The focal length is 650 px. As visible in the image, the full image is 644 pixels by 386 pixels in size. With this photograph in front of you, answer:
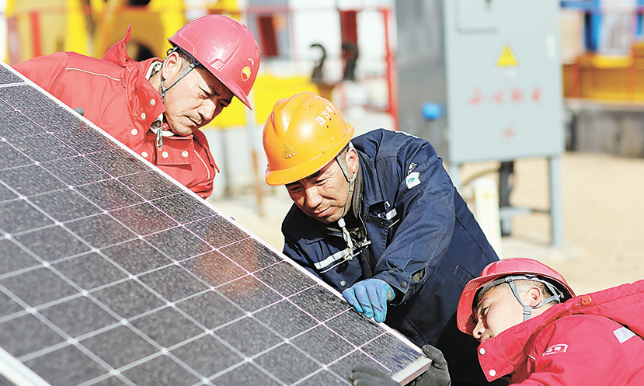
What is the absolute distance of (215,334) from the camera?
5.88 ft

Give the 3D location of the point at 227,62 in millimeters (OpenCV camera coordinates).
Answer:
(-450, -620, 3123)

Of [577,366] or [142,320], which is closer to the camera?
[142,320]

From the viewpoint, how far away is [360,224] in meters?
2.87

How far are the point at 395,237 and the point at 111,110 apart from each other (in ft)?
4.89

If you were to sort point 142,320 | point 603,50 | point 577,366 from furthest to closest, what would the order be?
1. point 603,50
2. point 577,366
3. point 142,320

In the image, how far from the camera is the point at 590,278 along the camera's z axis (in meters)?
6.61

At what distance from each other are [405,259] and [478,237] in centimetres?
70

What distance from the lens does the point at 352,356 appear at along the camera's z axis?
6.42 feet

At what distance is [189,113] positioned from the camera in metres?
3.16

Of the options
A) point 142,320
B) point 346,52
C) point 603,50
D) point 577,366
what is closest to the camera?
point 142,320

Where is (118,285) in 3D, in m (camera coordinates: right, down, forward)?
(-0.55, 0.25, 1.78)

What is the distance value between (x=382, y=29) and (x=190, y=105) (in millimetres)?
17407

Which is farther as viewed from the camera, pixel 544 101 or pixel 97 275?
pixel 544 101

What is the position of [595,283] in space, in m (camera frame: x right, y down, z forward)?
(2.72, 0.90, 6.47)

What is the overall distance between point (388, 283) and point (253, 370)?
809 millimetres

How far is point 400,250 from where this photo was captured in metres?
2.53

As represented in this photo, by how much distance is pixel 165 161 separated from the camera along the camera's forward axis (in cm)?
325

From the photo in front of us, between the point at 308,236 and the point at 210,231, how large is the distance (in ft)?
2.64

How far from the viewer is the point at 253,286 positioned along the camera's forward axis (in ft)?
6.93

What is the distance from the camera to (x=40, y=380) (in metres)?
1.41

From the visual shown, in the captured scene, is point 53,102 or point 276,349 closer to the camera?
point 276,349

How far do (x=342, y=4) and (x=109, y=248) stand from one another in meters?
18.0
